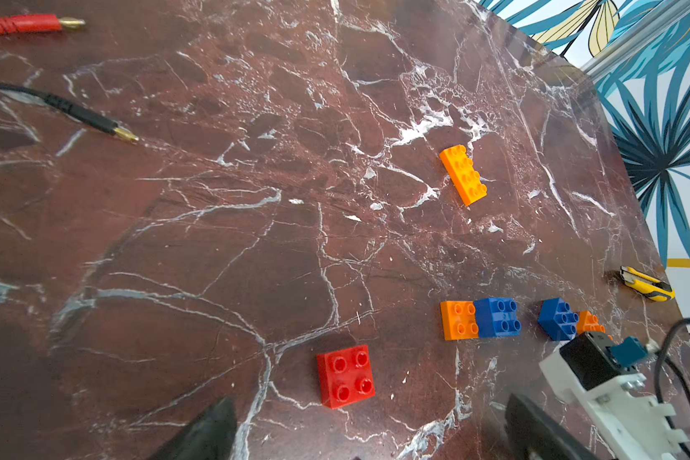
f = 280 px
Operator: how much sideways and how much vertical for the gripper to target the orange brick at column 458, row 163
[m] Just the number. Use signs: + is left and down.
Robot: (-0.099, -0.027)
Operator: Which direction, left or right, aligns the end effector with the red square plastic brick at column 344, row 367?
Robot: left
Operator: How far off is the red square plastic brick at column 344, row 367 from whoever took this picture? [m] Just the number.
Robot: 0.180
Operator: How much more must the gripper move forward for its fingers to be level with the orange brick at column 458, row 163? [m] Just the number.
Robot: 0.256
